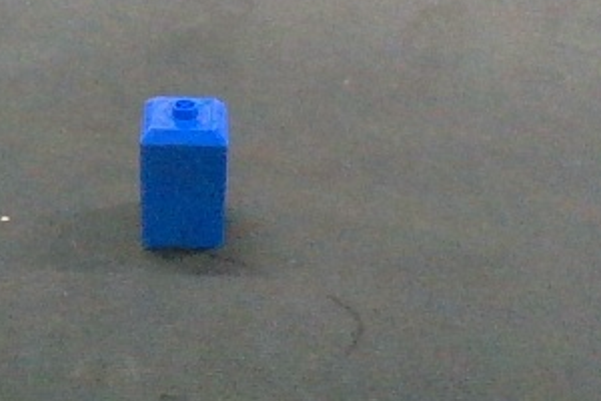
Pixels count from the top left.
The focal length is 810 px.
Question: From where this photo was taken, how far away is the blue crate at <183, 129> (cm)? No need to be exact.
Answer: 42

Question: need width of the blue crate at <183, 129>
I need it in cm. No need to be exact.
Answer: 5

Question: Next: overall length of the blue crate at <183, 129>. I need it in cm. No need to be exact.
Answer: 8

